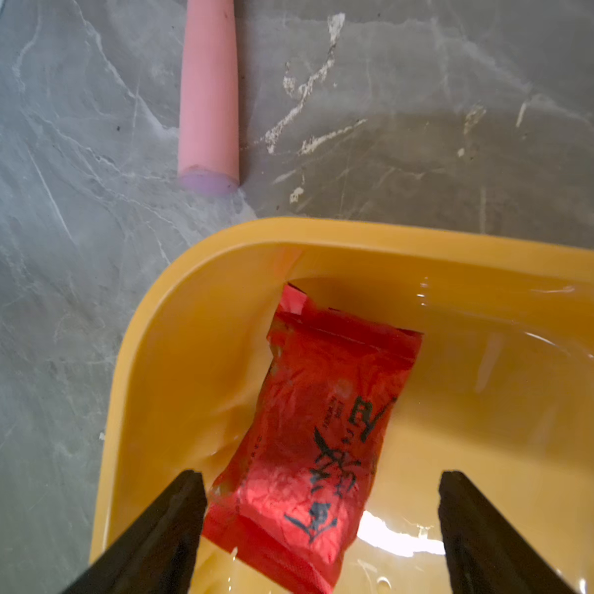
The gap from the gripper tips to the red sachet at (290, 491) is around 0.025 m.
